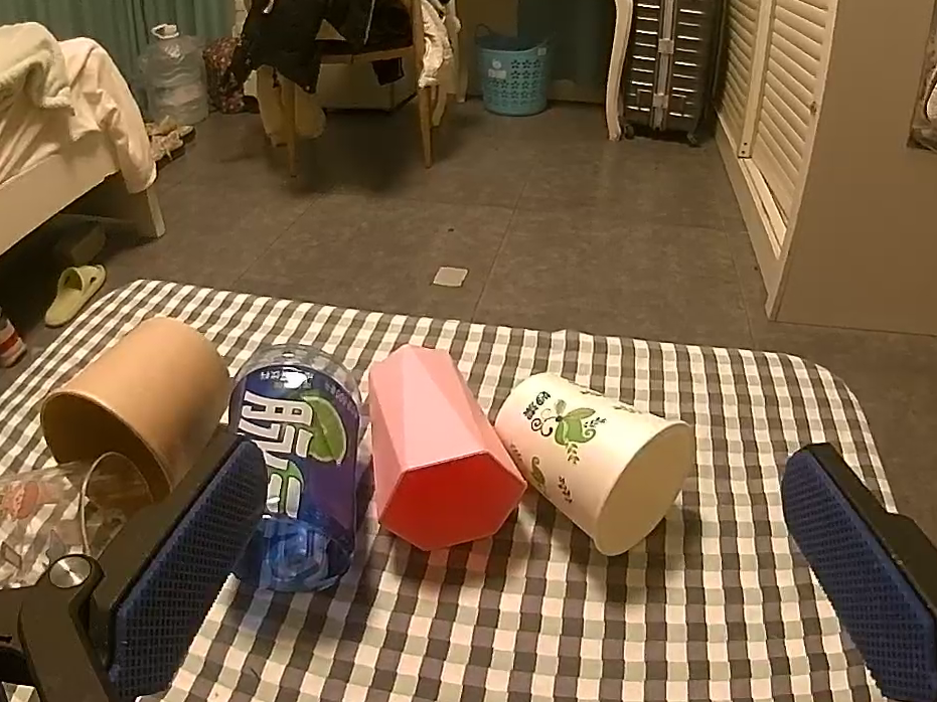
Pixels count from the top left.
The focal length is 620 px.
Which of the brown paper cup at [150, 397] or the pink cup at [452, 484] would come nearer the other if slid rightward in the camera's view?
the brown paper cup

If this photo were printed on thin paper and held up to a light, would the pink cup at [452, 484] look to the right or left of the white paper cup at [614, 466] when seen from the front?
left

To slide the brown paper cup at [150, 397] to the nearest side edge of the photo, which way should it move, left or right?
left

